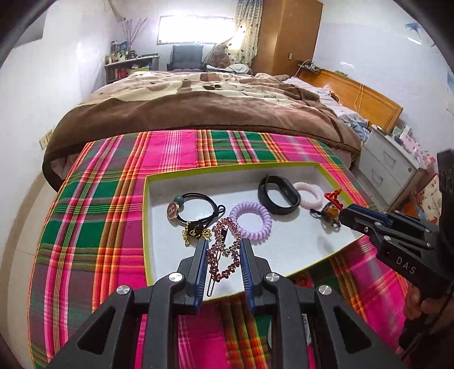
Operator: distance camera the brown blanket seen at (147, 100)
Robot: Approximately 0.598 metres.
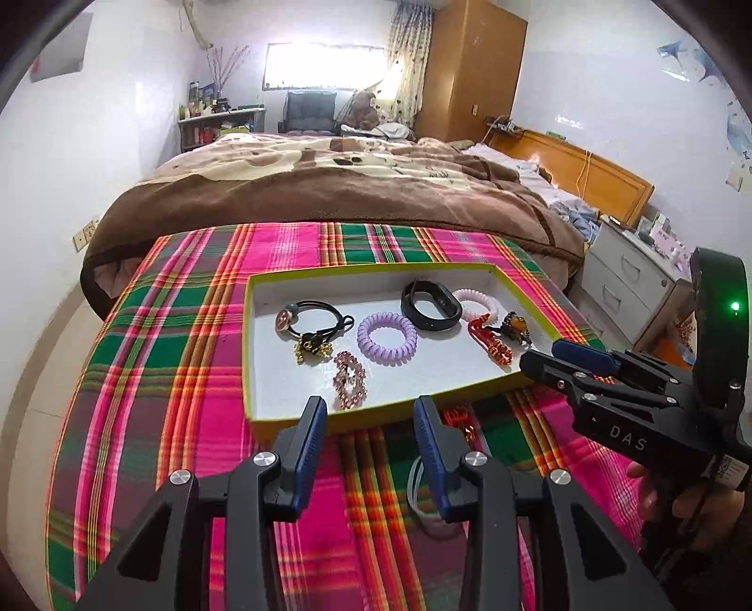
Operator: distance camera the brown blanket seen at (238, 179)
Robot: Approximately 0.675 metres.
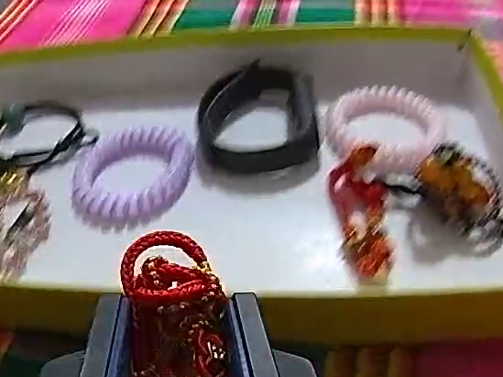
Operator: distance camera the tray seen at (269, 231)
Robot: Approximately 0.215 metres.
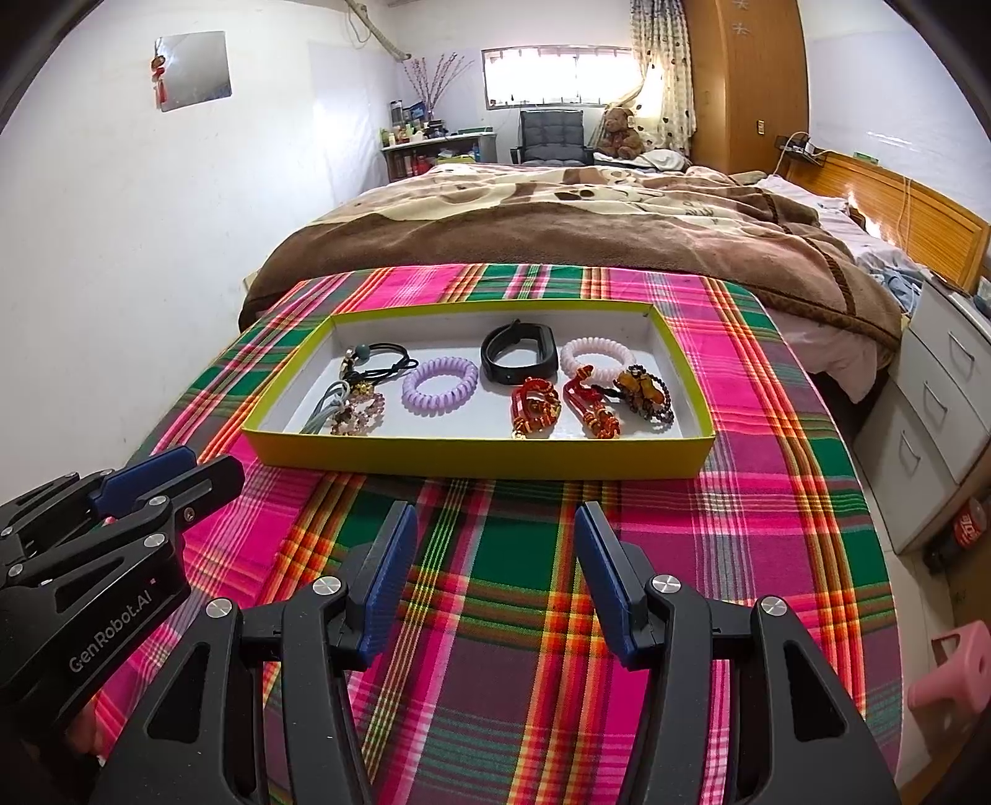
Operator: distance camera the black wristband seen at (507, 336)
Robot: Approximately 0.292 metres.
